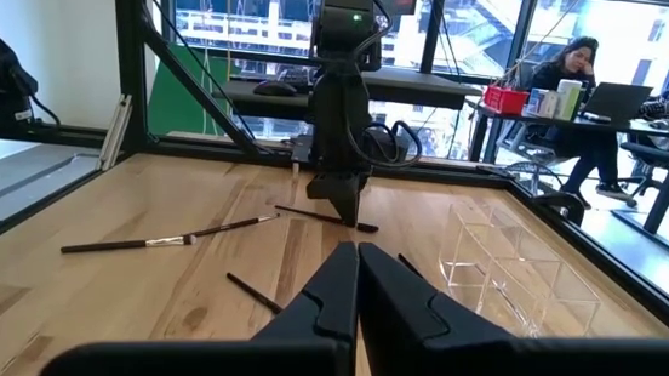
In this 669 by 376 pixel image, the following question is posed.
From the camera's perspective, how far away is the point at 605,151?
8.995ft

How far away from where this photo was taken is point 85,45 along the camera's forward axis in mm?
2947

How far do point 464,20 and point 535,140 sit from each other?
1209 millimetres

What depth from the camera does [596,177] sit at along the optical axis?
122.31 inches

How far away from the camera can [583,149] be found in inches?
107.97

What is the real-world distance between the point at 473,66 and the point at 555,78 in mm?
950

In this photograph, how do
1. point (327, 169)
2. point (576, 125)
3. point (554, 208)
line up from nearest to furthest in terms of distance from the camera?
point (327, 169)
point (554, 208)
point (576, 125)

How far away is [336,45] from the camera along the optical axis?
1.463 feet

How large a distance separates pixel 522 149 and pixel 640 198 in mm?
1339

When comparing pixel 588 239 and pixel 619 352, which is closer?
pixel 619 352

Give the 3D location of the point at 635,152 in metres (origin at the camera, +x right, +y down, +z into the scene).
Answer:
(2.476, -0.294, 3.268)

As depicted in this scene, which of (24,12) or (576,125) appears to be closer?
(576,125)

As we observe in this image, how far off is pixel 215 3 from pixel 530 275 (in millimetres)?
3453

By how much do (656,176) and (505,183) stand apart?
135.75 inches

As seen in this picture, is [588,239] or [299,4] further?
[299,4]

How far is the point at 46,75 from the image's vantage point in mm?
2947

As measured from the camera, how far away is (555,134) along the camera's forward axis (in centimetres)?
276.8

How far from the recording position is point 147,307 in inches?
13.51

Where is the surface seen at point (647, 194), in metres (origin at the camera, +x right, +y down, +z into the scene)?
(2.654, 0.057, 3.367)

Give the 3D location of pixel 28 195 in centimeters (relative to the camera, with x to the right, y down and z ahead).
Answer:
(-41.0, 1.1, 51.0)

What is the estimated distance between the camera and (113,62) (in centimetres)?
296.7

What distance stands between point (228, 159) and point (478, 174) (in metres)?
0.494

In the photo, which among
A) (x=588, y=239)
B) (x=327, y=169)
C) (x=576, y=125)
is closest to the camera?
(x=327, y=169)
